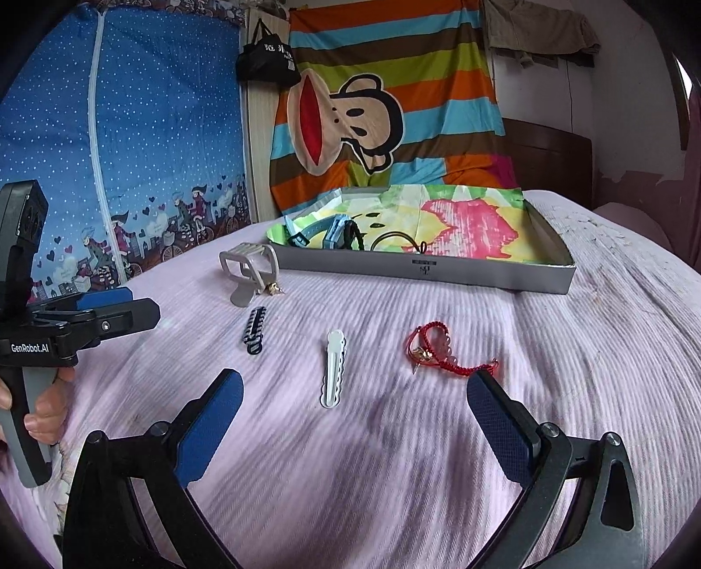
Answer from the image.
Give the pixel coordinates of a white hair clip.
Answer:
(334, 367)
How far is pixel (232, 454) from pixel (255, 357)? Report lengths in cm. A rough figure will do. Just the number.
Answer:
8
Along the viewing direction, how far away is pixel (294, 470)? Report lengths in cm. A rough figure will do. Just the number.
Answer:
12
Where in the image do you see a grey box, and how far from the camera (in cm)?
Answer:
(421, 268), 26 centimetres
